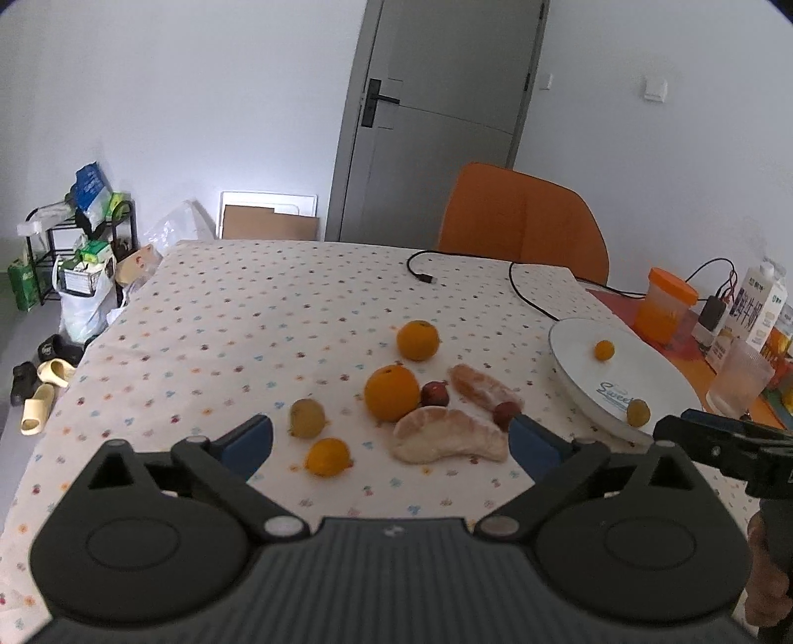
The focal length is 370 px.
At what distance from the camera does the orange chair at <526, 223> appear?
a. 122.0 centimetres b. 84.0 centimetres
b
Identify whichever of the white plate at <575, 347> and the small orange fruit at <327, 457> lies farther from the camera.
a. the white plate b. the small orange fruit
a
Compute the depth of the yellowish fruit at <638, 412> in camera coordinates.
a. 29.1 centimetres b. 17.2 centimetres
a
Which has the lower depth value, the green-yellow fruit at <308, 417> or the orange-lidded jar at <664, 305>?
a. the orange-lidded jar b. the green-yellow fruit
b
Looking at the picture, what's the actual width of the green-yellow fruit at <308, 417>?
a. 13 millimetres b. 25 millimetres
b
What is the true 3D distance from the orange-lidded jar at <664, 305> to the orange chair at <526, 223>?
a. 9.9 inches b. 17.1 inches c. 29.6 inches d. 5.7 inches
b
